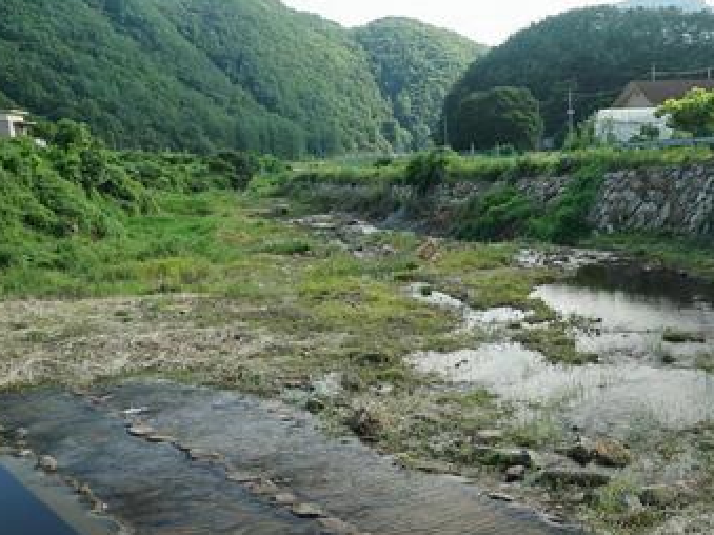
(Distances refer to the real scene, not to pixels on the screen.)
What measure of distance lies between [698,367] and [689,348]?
138 centimetres

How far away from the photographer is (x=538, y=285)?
2224 centimetres

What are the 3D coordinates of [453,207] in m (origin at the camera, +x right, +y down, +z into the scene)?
(4.96, -3.04, 41.34)

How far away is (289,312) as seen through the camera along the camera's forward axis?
1855 centimetres

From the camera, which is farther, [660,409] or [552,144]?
[552,144]

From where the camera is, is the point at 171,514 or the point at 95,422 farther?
the point at 95,422

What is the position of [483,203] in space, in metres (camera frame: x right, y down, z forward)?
(6.02, -3.04, 38.40)

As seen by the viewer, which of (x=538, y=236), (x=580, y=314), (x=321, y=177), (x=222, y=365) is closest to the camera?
(x=222, y=365)

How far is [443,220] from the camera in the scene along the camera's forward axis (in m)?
40.6

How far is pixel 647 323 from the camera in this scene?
1642cm

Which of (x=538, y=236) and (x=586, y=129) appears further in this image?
(x=586, y=129)

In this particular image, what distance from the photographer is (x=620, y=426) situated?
10.1 m

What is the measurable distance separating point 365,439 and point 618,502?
12.1 ft

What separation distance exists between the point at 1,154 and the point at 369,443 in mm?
25902

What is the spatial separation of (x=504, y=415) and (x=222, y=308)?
10091mm

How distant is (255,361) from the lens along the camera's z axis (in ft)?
47.8

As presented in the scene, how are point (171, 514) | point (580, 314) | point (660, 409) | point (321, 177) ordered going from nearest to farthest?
1. point (171, 514)
2. point (660, 409)
3. point (580, 314)
4. point (321, 177)

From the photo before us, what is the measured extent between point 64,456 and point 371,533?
477 cm

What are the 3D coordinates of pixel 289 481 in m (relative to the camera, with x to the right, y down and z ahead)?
(-0.75, 2.43, 9.38)

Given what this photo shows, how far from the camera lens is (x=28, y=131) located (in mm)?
52581

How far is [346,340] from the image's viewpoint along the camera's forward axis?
15.7 m

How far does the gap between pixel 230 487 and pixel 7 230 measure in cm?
2136

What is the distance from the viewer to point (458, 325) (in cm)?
1690
